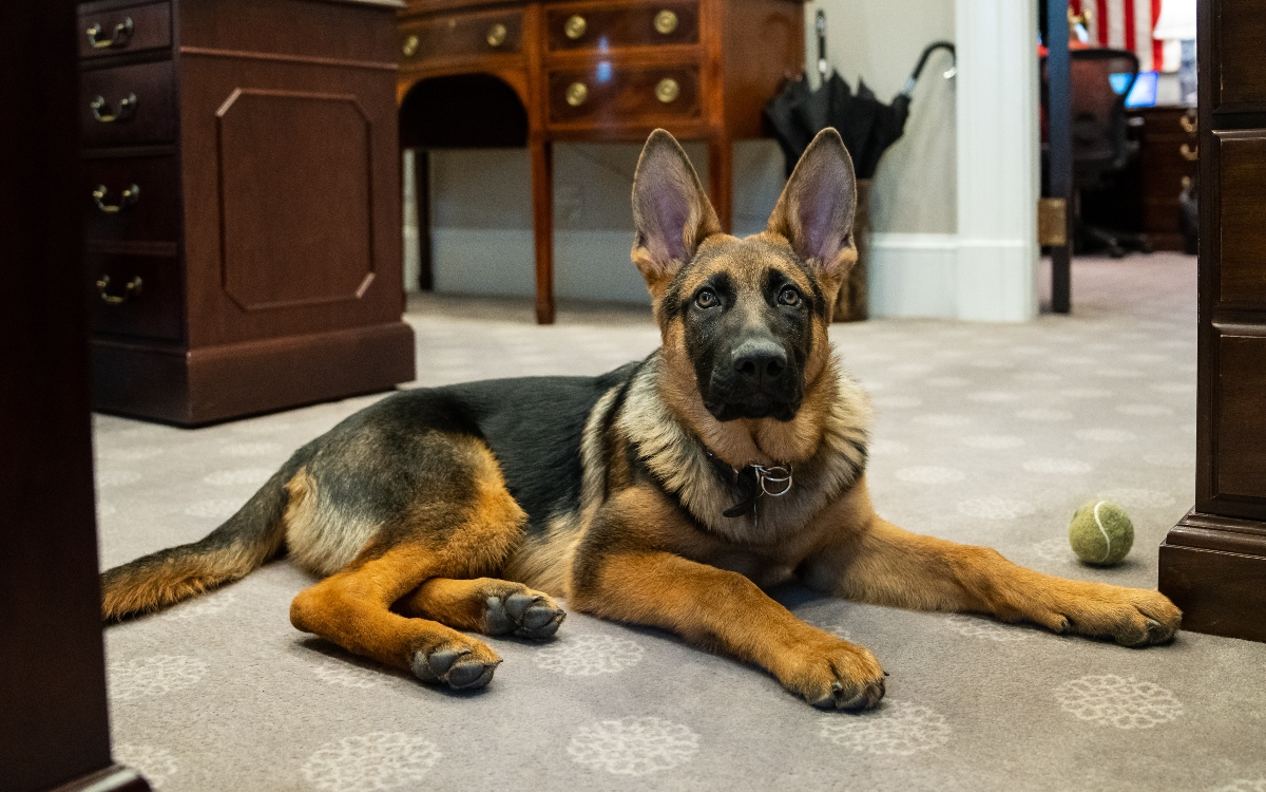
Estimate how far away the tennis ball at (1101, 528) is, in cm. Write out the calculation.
Edges: (1068, 531), (1134, 531)
Physical size: about 11.1 cm
Size in pixels = 1134 - 1068 = 66 px
Focal length: about 1170 px
Distance from the camera = focal length * physical size / size in pixels = 1170 * 11.1 / 66 = 196.8 cm
